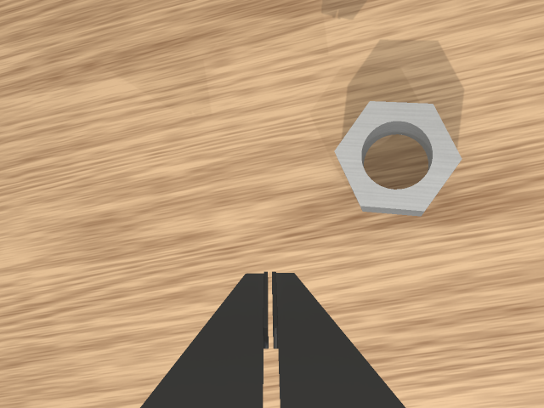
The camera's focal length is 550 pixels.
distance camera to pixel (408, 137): 216 millimetres
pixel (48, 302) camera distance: 239 millimetres
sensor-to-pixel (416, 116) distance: 196 millimetres
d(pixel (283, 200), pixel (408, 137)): 55 millimetres
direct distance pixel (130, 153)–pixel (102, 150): 14 millimetres
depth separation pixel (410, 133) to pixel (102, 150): 33 millimetres
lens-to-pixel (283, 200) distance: 223 millimetres
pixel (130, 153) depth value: 239 millimetres
